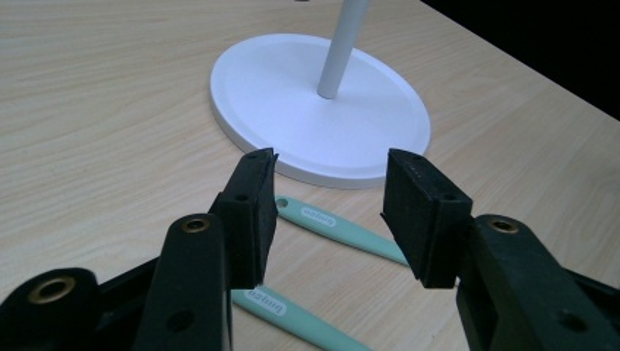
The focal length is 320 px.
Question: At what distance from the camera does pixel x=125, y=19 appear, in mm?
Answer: 319 mm.

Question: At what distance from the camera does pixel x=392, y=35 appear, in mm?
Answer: 448 mm.

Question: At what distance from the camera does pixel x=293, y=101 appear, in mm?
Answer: 280 mm.

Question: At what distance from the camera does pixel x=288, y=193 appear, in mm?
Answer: 228 mm.

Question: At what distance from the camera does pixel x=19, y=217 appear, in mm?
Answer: 175 mm.

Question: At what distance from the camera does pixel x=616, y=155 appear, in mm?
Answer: 381 mm.

